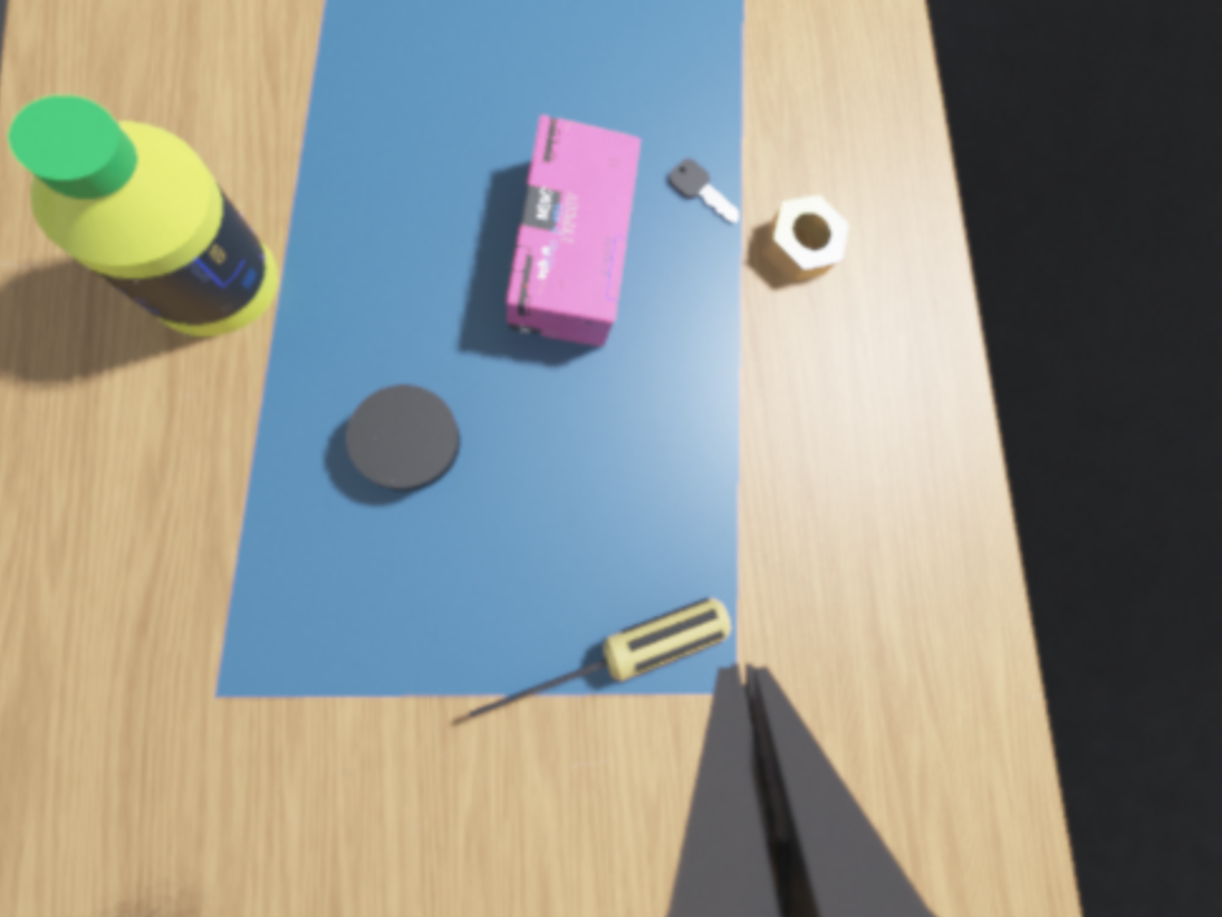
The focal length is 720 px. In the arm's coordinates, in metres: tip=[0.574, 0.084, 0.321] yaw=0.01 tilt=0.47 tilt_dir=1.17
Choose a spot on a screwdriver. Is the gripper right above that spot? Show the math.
Screwdriver: at (645, 647)
Going straight down, the gripper lands at: (594, 621)
Gap right in the image ≈ 0.021 m
Gap up in the image ≈ -0.011 m
Image right, in the arm's axes = (cos(yaw), sin(yaw)) = (cos(0.01), sin(0.01)) = (1.000, 0.010)
Image up, in the arm's axes = (-sin(yaw), cos(yaw)) = (-0.010, 1.000)
Move = gap right × image right + gap up × image up = 0.021 × (1.000, 0.010) + (-0.011) × (-0.010, 1.000) = (0.021, -0.011) m
New position = tip + move = (0.574, 0.084) + (0.021, -0.011) = (0.595, 0.073) m
Length of the move = √(0.021² + (-0.011)²) = 0.024 m
Lined up (within 0.02 m)? 0.024 ≥ 0.02, so no
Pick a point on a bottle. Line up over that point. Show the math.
Bottle: at (142, 215)
Going straight down, the gripper lands at: (594, 621)
Gap right in the image ≈ -0.169 m
Gap up in the image ≈ 0.146 m
Image right, in the arm's axes = (cos(yaw), sin(yaw)) = (cos(0.01), sin(0.01)) = (1.000, 0.010)
Image up, in the arm's axes = (-sin(yaw), cos(yaw)) = (-0.010, 1.000)
Move = gap right × image right + gap up × image up = -0.169 × (1.000, 0.010) + 0.146 × (-0.010, 1.000) = (-0.170, 0.144) m
New position = tip + move = (0.574, 0.084) + (-0.170, 0.144) = (0.404, 0.228) m
Length of the move = √((-0.170)² + 0.144²) = 0.223 m
Lined up before moving (within 0.02 m)? 0.223 ≥ 0.02, so no
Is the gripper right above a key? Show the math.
Key: at (698, 188)
Going straight down, the gripper lands at: (594, 621)
Gap right in the image ≈ 0.053 m
Gap up in the image ≈ 0.231 m
Image right, in the arm's axes = (cos(yaw), sin(yaw)) = (cos(0.01), sin(0.01)) = (1.000, 0.010)
Image up, in the arm's axes = (-sin(yaw), cos(yaw)) = (-0.010, 1.000)
Move = gap right × image right + gap up × image up = 0.053 × (1.000, 0.010) + 0.231 × (-0.010, 1.000) = (0.051, 0.232) m
New position = tip + move = (0.574, 0.084) + (0.051, 0.232) = (0.625, 0.316) m
Length of the move = √(0.051² + 0.232²) = 0.238 m
Lined up (within 0.02 m)? 0.238 ≥ 0.02, so no
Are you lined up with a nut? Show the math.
Nut: at (816, 228)
Going straight down, the gripper lands at: (594, 621)
Gap right in the image ≈ 0.121 m
Gap up in the image ≈ 0.213 m
Image right, in the arm's axes = (cos(yaw), sin(yaw)) = (cos(0.01), sin(0.01)) = (1.000, 0.010)
Image up, in the arm's axes = (-sin(yaw), cos(yaw)) = (-0.010, 1.000)
Move = gap right × image right + gap up × image up = 0.121 × (1.000, 0.010) + 0.213 × (-0.010, 1.000) = (0.119, 0.214) m
New position = tip + move = (0.574, 0.084) + (0.119, 0.214) = (0.693, 0.298) m
Length of the move = √(0.119² + 0.214²) = 0.245 m
Lined up (within 0.02 m)? 0.245 ≥ 0.02, so no
